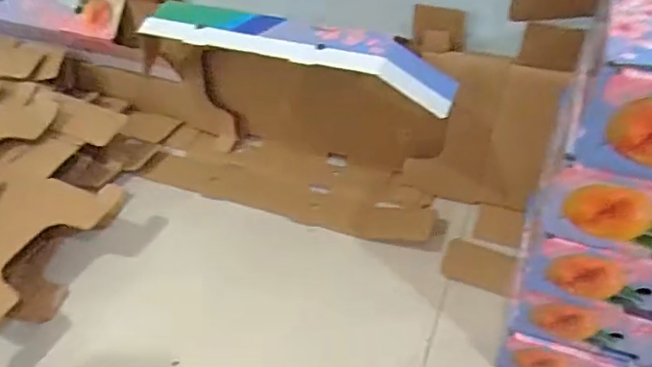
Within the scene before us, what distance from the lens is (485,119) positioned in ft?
2.820

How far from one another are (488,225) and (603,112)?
518 mm

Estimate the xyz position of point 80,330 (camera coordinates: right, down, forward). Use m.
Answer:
(-0.349, 0.208, 0.766)

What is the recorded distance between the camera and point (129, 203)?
94.8 centimetres

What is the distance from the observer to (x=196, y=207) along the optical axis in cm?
94.4

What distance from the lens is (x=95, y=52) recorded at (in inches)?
44.23

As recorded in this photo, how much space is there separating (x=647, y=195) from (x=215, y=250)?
0.623 metres

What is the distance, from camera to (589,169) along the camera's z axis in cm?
44.3

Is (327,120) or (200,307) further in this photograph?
(327,120)

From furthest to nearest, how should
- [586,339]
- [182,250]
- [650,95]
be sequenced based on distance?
1. [182,250]
2. [586,339]
3. [650,95]

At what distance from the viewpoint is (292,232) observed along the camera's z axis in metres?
0.905

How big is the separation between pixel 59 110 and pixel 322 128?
1.534 ft

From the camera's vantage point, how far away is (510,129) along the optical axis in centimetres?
85.2

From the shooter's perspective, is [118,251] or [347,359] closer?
[347,359]

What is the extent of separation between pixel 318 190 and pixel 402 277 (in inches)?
9.98

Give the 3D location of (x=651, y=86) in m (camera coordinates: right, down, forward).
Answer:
(0.214, -0.064, 0.369)

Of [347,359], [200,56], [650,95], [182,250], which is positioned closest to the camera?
[650,95]

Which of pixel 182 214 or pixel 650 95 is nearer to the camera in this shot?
pixel 650 95

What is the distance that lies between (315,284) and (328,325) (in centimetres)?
7.0

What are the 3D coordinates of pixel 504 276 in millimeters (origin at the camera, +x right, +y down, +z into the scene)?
(256, 133, 793)

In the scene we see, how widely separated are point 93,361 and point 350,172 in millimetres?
521

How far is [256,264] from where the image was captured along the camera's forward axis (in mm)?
855

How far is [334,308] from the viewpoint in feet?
2.616
